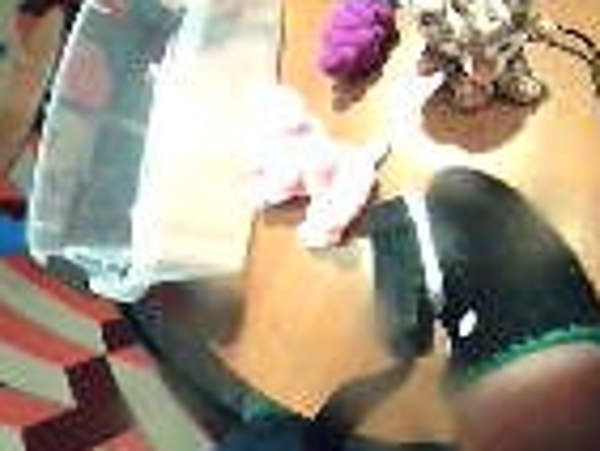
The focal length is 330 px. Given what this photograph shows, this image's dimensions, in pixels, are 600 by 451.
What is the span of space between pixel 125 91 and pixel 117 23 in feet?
0.395

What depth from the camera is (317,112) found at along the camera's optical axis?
1.343 ft

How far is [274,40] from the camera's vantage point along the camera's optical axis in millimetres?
419

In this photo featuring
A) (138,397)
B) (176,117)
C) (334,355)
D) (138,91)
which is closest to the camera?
(176,117)

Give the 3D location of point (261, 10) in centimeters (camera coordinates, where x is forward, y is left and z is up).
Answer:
(38.3, 4.8, 28.2)

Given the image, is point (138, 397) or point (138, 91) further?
point (138, 397)

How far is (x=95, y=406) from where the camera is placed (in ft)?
4.015

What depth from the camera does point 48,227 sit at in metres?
0.404

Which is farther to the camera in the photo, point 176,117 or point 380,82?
point 380,82

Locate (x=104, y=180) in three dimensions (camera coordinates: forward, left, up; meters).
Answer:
(0.482, 0.317, 0.075)

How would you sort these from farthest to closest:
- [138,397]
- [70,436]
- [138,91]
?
[138,397], [70,436], [138,91]

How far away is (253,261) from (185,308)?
141 mm

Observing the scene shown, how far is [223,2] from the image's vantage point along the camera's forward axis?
312mm

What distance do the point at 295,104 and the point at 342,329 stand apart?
249 mm

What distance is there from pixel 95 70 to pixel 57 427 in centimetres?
139.8

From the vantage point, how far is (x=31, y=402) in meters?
1.027

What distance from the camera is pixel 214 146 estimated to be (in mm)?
330

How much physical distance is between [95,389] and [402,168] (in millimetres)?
1692

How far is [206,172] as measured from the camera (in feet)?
1.061

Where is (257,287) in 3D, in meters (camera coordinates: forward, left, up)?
(0.419, 0.055, -0.080)

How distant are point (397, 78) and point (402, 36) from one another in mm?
63

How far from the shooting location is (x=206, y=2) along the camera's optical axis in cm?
27.2

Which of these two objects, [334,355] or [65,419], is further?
[65,419]
